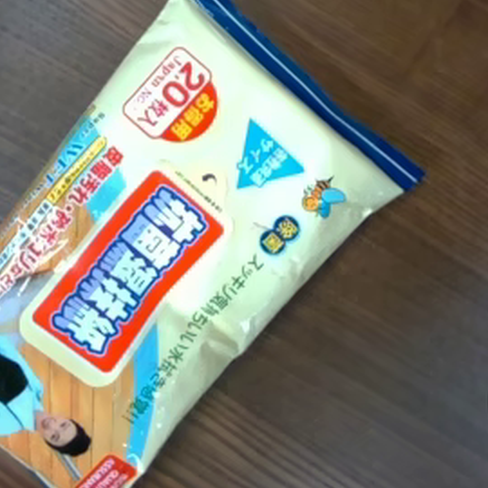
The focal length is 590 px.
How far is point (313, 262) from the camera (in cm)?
26.5
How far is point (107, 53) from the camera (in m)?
0.28
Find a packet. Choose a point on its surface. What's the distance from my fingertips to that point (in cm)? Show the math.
Where the fingertips would meet: at (194, 375), depth ≈ 9.5 cm
Packet: at (212, 178), depth ≈ 25.5 cm
Ahead = object depth − fingertip depth = 25.5 − 9.5 = 16.0 cm
Right of the fingertips ≈ 0.6 cm
Down from the fingertips ≈ -2.9 cm
Straight-line distance = √(ahead² + right² + down²) = √(16.0² + 0.6² + (-2.9)²) = 16.3 cm
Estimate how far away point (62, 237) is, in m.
0.25
